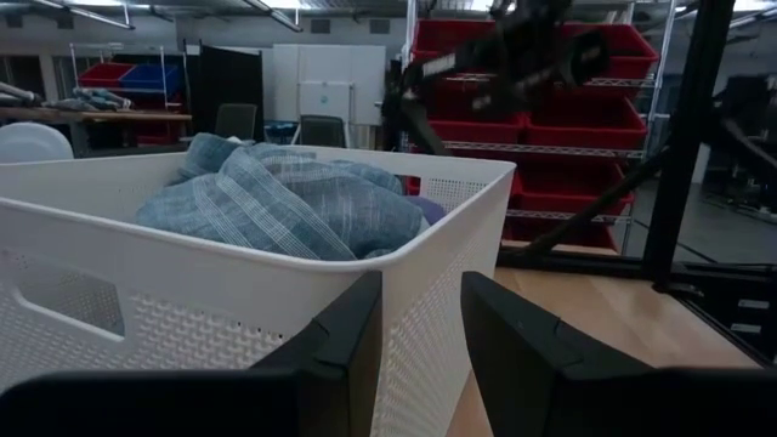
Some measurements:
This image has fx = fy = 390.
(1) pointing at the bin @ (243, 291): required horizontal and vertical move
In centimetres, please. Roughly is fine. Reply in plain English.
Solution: The sideways and vertical offset from the gripper's axis to the bin @ (243, 291) is 6 centimetres to the left and 1 centimetre down.
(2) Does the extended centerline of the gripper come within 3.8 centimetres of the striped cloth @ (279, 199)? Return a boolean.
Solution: False
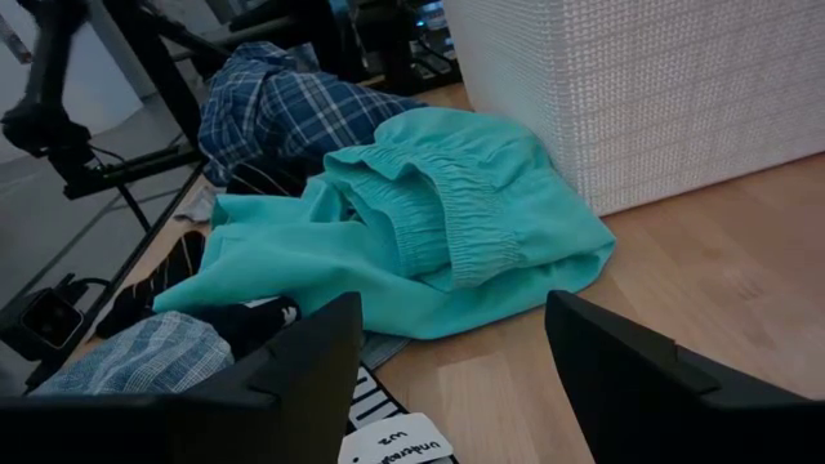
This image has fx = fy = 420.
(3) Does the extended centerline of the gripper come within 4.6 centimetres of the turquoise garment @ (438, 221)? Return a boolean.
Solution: True
